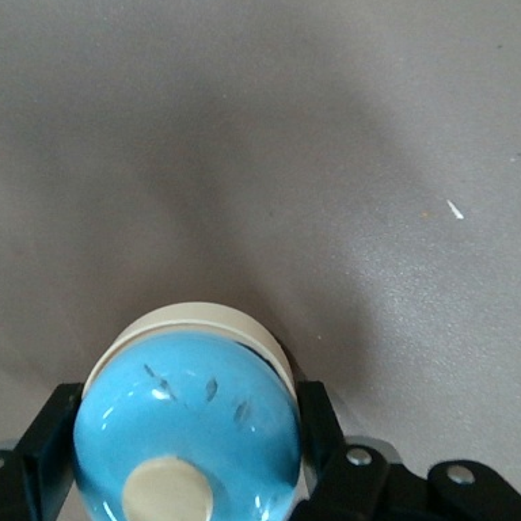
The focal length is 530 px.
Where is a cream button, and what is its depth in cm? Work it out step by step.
Pixel: (168, 494)
Edge pixels: (122, 496), (212, 496)
Apparent span = 212 − 122 = 90 px
Physical span ≈ 1.9 cm
Depth = focal length × physical span ÷ apparent span = 530 × 1.9 ÷ 90 = 11.2 cm
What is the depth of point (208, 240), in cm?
15.6
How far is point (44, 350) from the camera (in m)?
0.163
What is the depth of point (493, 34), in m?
0.144
